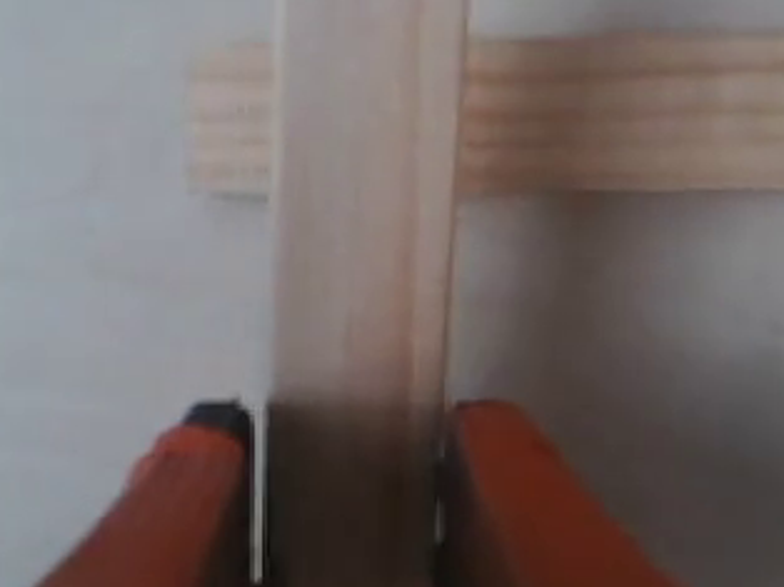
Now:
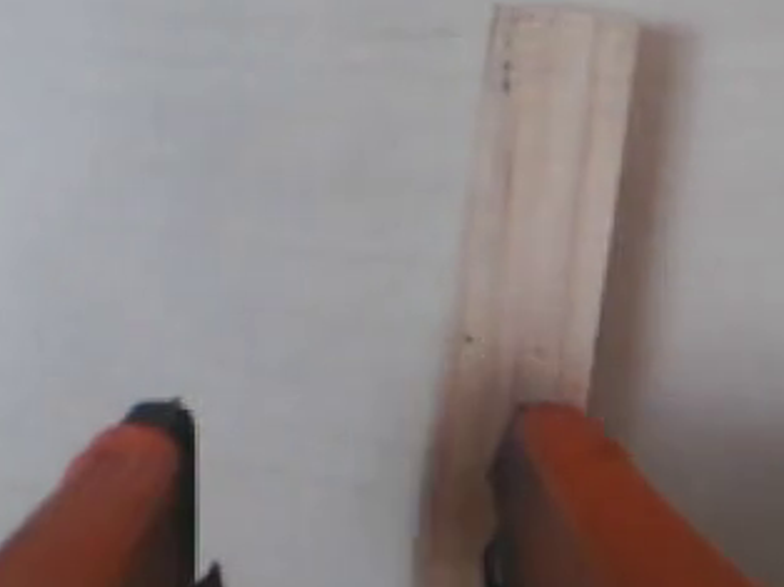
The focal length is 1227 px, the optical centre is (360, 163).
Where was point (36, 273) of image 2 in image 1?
out of view
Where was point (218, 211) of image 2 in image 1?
out of view
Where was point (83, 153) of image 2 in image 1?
out of view
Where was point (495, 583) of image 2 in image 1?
on the gripper
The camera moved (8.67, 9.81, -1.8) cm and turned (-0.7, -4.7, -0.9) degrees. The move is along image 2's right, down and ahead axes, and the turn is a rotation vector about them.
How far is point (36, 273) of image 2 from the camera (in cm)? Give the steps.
Same point in image 1: out of view, so can't triangulate
Depth ≈ 15.9 cm
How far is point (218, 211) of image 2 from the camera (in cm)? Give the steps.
Same point in image 1: out of view, so can't triangulate
Depth ≈ 15.4 cm
